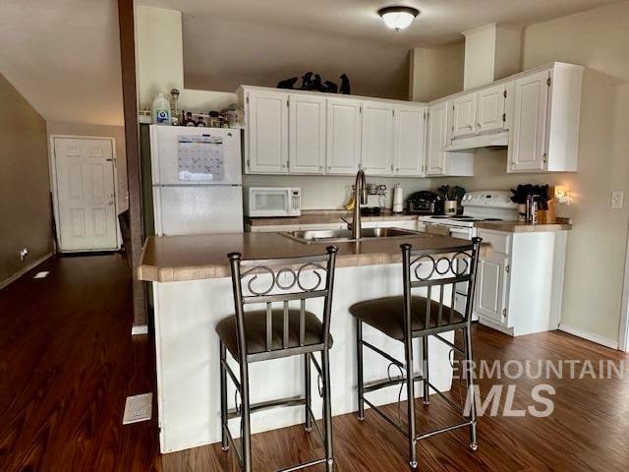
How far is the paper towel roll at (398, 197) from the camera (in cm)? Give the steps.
Edges: (397, 184), (397, 213)
Actual span ~ 32.8 cm
Span in pixels = 213 - 184 = 29 px
Focal length ~ 410 px
Distance from the camera = focal length * actual span / span in pixels = 410 * 32.8 / 29 = 463.7 cm
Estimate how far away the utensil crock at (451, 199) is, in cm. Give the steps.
Edges: (449, 184), (449, 215)
Actual span ~ 32.2 cm
Span in pixels = 215 - 184 = 31 px
Distance from the camera = focal length * actual span / span in pixels = 410 * 32.2 / 31 = 425.9 cm
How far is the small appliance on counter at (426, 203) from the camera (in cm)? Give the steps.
Edges: (405, 203), (443, 203)
Actual span ~ 41.1 cm
Span in pixels = 443 - 405 = 38 px
Distance from the camera = focal length * actual span / span in pixels = 410 * 41.1 / 38 = 443.4 cm
